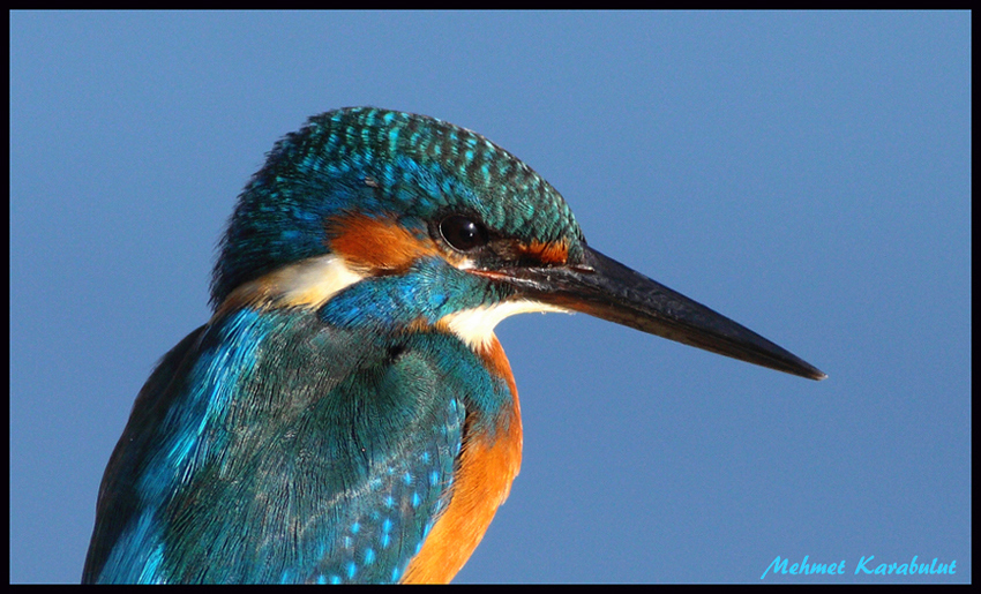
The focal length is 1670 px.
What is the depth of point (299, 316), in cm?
22.4
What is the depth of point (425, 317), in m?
0.228
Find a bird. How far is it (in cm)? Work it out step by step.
Position in the image: (365, 361)
Edge pixels: (82, 580), (561, 200)
Apparent size = sqrt((561 - 82)^2 + (580 - 200)^2) = 611 px
True size ≈ 8.2 cm
Distance from the camera = focal length * true size / apparent size = 1670 * 8.2 / 611 = 22.4 cm
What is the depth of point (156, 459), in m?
0.220
